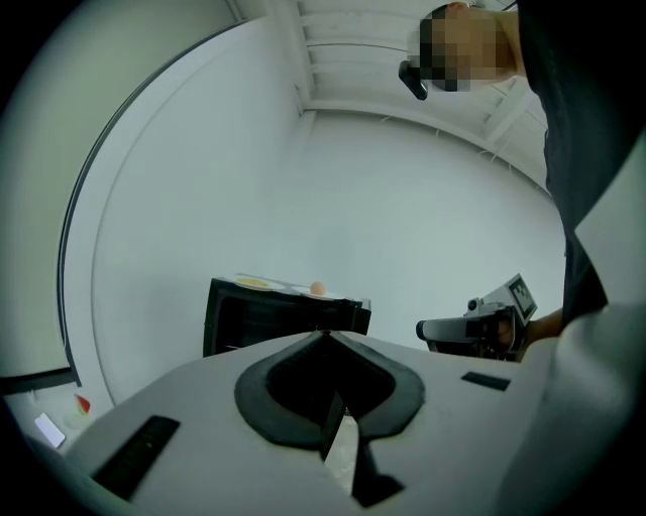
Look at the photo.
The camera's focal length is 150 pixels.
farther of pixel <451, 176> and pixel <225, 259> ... Pixel <451, 176>
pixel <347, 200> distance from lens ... 1.15m
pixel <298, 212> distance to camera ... 1.17m
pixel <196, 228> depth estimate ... 0.59m
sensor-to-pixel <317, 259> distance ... 1.10m
